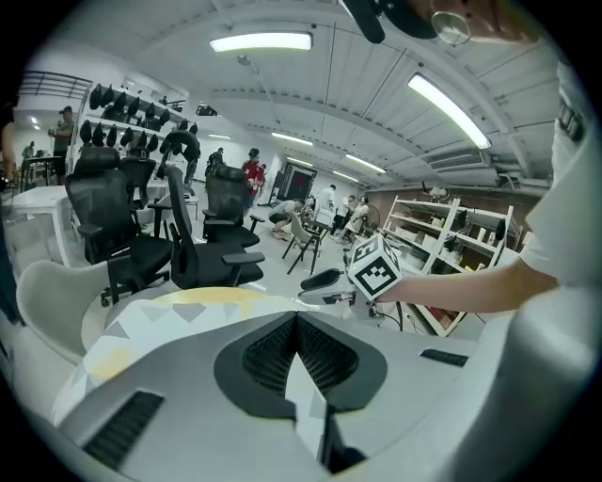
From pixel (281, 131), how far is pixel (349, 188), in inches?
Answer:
131.6 in or so.
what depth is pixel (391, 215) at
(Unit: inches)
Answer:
That's 139.9 in.
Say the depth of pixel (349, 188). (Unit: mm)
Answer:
5412 mm.
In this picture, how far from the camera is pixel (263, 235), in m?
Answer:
2.982 m or so.
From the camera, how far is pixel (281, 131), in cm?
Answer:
Around 408.5 cm.
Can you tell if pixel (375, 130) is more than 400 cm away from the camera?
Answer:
no
